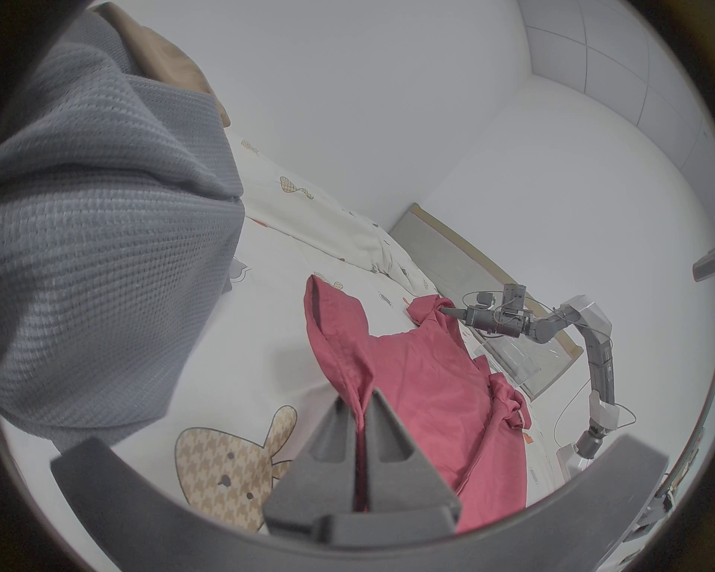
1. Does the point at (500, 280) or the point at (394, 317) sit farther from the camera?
The point at (500, 280)
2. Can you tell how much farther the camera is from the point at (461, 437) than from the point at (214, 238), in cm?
About 9.4 centimeters
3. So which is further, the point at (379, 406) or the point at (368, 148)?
The point at (368, 148)
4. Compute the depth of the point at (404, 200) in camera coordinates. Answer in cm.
About 131.1 centimeters
